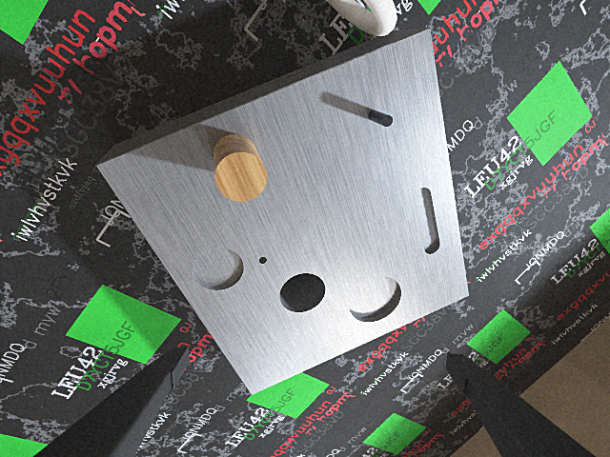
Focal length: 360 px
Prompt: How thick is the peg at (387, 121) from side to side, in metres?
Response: about 0.006 metres

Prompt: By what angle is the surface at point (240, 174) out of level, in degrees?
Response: about 0 deg

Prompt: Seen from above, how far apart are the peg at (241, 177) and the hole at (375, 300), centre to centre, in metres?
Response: about 0.145 metres

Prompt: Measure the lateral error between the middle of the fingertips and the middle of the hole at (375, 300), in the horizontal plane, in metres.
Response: about 0.091 metres

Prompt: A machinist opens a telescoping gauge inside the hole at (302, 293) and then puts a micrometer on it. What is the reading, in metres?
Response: about 0.032 metres

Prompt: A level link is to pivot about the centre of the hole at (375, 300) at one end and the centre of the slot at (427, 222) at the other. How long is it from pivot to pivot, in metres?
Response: about 0.067 metres

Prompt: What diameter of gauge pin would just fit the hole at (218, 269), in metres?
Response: about 0.031 metres

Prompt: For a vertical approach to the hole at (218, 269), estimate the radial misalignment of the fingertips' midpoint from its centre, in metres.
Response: about 0.039 metres

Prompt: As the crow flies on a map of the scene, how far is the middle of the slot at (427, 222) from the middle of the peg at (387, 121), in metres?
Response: about 0.085 metres

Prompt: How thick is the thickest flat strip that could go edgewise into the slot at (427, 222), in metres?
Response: about 0.012 metres

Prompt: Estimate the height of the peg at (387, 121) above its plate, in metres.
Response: about 0.019 metres

